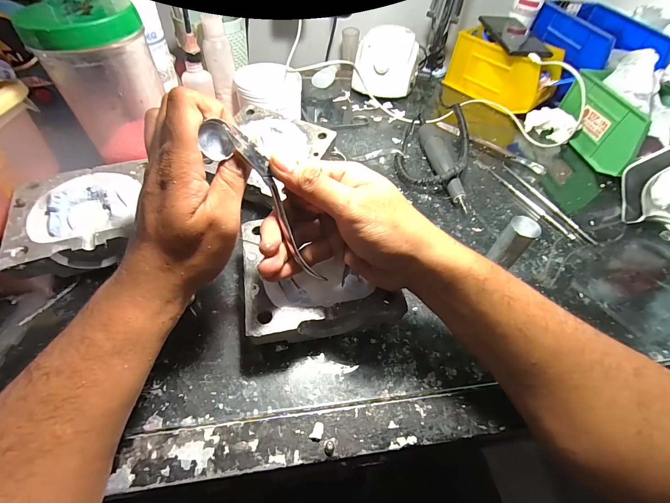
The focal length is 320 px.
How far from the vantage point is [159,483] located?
0.681 feet

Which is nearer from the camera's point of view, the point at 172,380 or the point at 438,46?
the point at 172,380

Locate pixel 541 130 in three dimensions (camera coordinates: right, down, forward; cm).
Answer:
(34.5, -20.2, 52.6)

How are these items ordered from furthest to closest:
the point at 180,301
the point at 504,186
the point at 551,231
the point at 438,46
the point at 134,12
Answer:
the point at 438,46 > the point at 504,186 > the point at 551,231 > the point at 134,12 > the point at 180,301

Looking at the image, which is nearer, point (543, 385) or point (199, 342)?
point (543, 385)

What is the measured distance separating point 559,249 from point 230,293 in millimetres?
371

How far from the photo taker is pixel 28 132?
1.061 feet

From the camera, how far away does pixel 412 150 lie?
471mm

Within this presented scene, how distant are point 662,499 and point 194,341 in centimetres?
33.0

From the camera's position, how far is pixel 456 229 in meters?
0.38

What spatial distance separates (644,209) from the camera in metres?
0.38

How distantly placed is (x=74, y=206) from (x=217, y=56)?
26.2 centimetres

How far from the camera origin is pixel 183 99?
0.618ft

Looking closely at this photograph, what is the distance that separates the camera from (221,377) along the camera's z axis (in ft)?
0.82

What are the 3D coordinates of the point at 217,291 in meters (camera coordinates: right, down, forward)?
(-0.110, 0.037, 0.297)

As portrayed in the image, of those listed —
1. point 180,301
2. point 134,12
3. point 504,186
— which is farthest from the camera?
point 504,186

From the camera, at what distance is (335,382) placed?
10.03 inches

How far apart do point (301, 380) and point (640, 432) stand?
0.719ft

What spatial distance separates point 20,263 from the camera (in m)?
0.25

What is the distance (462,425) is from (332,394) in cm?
10.3

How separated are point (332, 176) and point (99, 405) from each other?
200 millimetres

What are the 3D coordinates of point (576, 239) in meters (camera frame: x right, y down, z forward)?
(0.292, -0.014, 0.381)

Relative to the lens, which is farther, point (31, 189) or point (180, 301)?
point (31, 189)
